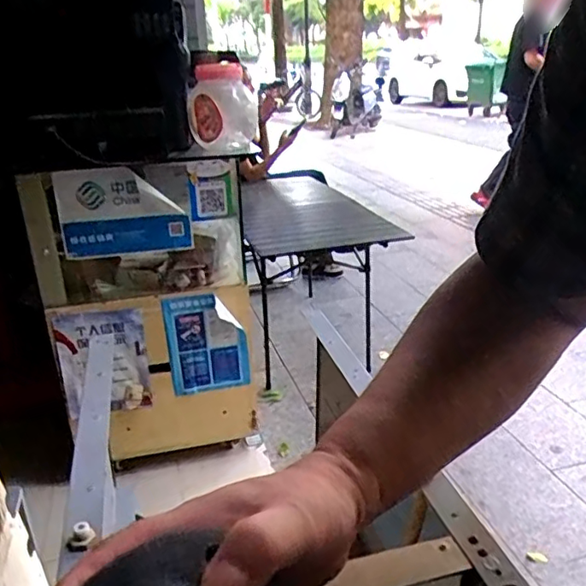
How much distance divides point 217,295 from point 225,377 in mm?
247

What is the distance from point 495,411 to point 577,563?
1.324m

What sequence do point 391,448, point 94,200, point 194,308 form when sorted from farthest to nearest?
point 194,308 → point 94,200 → point 391,448

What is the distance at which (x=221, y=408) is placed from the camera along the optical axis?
1562mm

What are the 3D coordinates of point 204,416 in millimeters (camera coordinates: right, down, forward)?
(-241, 336, 1557)

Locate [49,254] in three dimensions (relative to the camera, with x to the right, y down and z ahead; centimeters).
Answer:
(-55.8, -8.9, 131.3)

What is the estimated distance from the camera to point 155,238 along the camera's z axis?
4.515 feet

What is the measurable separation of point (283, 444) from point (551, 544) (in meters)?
0.818

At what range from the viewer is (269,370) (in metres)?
2.237

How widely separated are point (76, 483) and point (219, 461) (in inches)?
45.68

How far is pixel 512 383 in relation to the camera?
394mm

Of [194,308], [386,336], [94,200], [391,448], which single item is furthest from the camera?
[386,336]

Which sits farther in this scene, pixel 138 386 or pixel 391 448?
pixel 138 386

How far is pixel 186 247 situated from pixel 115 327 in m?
0.259

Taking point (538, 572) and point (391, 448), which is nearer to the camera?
point (391, 448)

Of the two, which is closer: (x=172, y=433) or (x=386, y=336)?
(x=172, y=433)

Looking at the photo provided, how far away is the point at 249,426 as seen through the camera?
1.601 m

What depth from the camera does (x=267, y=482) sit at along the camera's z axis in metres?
0.304

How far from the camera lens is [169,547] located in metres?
0.249

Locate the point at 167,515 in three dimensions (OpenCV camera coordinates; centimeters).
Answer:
(-6.4, 11.3, 28.9)

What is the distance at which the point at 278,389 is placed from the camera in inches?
85.91

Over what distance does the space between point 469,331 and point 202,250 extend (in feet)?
3.666

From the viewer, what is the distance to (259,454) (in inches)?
65.24
